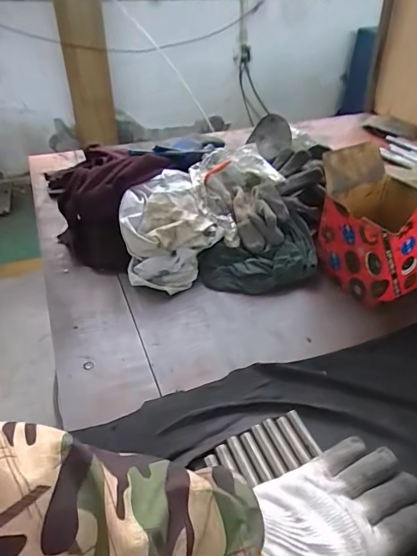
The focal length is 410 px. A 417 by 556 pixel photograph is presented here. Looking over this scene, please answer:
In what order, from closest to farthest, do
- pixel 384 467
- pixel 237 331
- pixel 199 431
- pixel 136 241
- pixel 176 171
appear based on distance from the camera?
pixel 384 467 → pixel 199 431 → pixel 237 331 → pixel 136 241 → pixel 176 171

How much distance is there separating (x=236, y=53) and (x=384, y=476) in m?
2.77

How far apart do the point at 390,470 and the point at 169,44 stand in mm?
2264

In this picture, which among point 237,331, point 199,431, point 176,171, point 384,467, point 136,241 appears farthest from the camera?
point 176,171

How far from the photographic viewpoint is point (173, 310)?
0.57 metres

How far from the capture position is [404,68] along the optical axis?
3.672ft

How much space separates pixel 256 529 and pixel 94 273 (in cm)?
45.6

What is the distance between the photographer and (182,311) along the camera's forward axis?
0.57 metres

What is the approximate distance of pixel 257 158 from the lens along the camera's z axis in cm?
73.4

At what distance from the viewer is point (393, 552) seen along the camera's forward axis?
1.028ft

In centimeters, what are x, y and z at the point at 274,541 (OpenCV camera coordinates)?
(4.6, 18.3, 28.5)

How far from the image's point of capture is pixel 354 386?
1.533 feet

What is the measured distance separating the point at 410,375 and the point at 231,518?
0.32 metres

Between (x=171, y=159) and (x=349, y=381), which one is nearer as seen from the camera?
(x=349, y=381)

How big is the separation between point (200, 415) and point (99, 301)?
23.5cm

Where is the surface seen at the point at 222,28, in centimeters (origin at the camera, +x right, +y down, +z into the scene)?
(8.3, -152.8, 252.3)

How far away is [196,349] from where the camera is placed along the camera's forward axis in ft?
1.68

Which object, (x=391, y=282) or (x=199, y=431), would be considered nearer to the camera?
(x=199, y=431)

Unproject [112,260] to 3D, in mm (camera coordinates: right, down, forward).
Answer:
(-145, -27, 625)

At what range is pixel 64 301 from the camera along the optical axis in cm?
57.2

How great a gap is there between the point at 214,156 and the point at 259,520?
0.61m

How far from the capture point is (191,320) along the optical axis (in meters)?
0.55

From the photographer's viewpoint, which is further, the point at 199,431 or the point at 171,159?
the point at 171,159
